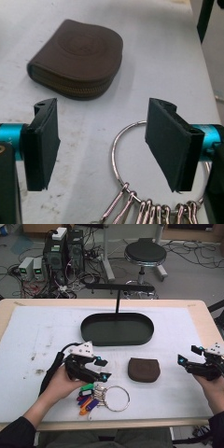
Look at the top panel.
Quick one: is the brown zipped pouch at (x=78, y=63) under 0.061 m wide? no
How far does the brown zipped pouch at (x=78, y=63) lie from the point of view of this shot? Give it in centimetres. 20.2 cm
